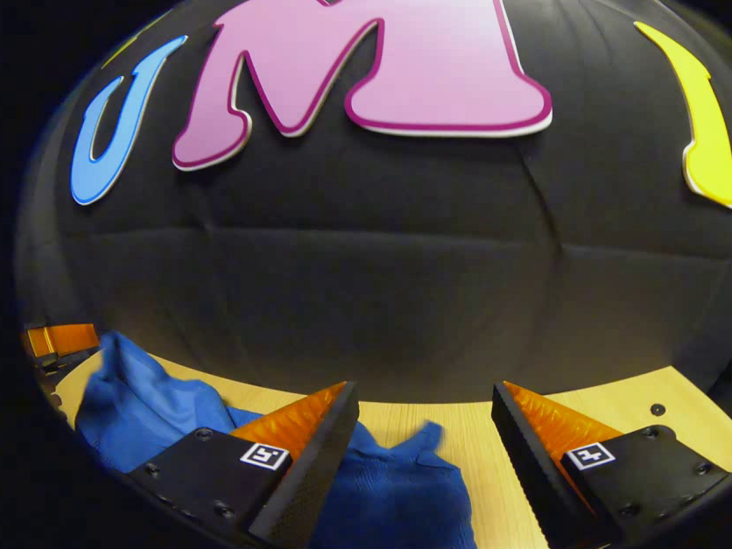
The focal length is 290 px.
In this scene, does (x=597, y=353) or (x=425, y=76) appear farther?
(x=597, y=353)

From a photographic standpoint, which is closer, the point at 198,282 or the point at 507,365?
the point at 507,365

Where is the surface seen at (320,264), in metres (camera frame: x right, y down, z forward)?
(-0.038, -0.009, 0.233)

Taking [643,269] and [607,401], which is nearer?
[643,269]

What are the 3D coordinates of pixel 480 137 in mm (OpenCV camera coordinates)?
(74, -108, 160)

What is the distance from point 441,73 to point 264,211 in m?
0.18

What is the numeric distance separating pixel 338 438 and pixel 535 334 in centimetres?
20.9

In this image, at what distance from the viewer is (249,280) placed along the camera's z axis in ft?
0.85

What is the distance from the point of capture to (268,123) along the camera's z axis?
0.630 ft

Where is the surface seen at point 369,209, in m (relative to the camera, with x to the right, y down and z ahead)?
(0.001, -0.054, 0.203)

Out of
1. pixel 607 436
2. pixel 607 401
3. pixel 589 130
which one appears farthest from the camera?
pixel 607 401

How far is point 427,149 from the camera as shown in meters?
0.17

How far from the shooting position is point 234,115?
0.19 meters

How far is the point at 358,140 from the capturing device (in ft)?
0.60

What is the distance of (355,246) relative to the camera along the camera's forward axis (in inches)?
8.60

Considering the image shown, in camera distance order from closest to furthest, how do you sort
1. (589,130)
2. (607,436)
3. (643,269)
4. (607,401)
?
(607,436), (589,130), (643,269), (607,401)

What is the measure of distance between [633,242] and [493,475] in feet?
0.92

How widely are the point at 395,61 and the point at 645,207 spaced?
0.25m

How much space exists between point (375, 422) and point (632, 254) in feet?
1.10

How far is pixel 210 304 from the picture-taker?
28.8 centimetres

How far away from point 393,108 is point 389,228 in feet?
0.34

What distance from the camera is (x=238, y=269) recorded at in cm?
25.6

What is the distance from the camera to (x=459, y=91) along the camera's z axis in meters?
0.15
